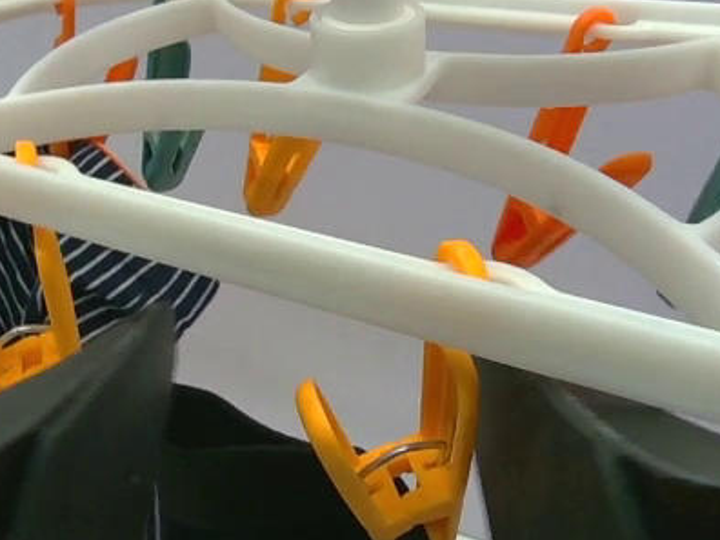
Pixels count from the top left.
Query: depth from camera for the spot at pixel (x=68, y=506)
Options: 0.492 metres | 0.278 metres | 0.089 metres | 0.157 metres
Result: 0.089 metres
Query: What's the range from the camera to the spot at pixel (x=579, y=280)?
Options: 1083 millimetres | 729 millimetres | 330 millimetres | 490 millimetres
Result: 490 millimetres
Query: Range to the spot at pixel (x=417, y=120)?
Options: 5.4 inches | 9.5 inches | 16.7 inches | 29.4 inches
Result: 5.4 inches
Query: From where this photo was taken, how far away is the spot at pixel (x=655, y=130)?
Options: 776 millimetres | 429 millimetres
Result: 429 millimetres
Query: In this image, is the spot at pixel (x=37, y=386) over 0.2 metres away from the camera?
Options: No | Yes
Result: No
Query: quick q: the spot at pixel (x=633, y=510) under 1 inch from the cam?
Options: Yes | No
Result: No
